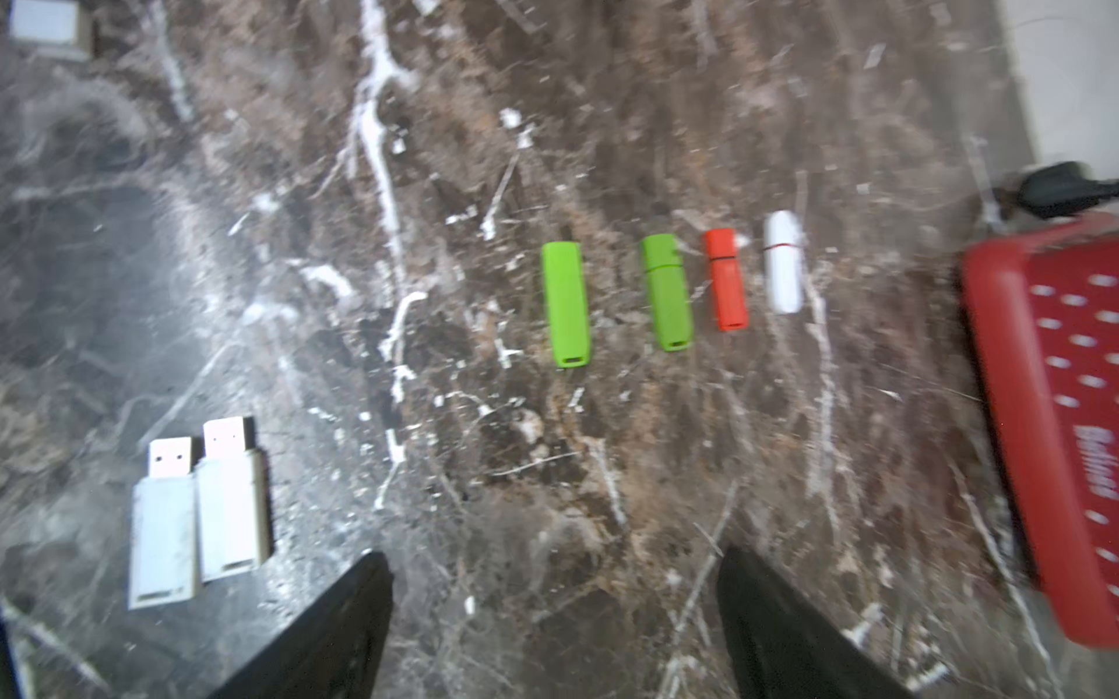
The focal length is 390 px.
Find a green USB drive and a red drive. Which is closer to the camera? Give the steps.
Green USB drive: pixel (565, 292), depth ~ 19.3 cm
Red drive: pixel (732, 314), depth ~ 22.3 cm
Depths: 19.3 < 22.3
Closer: green USB drive
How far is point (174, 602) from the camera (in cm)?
14.5
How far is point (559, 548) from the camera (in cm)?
19.0
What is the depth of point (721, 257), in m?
0.225
